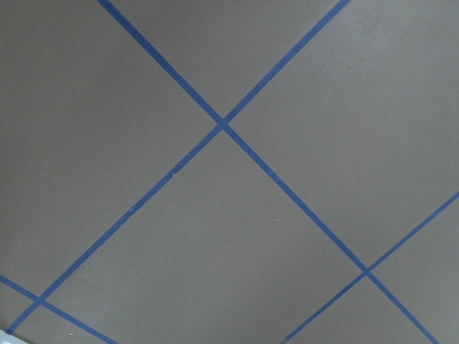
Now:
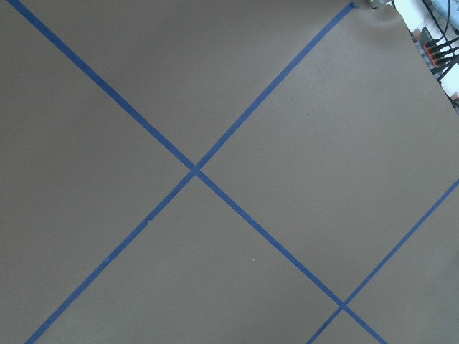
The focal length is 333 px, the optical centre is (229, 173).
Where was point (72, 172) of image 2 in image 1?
[97, 120]
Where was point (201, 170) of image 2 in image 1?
[228, 124]
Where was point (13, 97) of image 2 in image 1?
[38, 38]
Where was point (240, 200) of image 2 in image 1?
[268, 158]
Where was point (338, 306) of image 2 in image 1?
[361, 271]
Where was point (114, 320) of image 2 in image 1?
[138, 268]
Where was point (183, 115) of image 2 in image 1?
[213, 64]
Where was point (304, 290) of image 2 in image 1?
[328, 253]
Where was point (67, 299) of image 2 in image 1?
[93, 245]
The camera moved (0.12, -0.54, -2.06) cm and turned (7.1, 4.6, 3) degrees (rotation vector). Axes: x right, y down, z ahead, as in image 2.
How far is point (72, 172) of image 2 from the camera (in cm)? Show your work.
Same point in image 1: (97, 120)
Lens distortion: small
Corrected for the turn = (97, 120) rotated by (-7.1, -4.6, -3) degrees = (65, 168)
Shift in x = 65 - 72 = -7 px, too small to triangulate
Depth: about 45.7 cm
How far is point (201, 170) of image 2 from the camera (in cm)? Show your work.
Same point in image 1: (228, 124)
Lens distortion: small
Corrected for the turn = (228, 124) rotated by (-7.1, -4.6, -3) degrees = (200, 166)
Shift in y = 166 - 170 = -4 px, too small to triangulate
Depth: about 50.4 cm
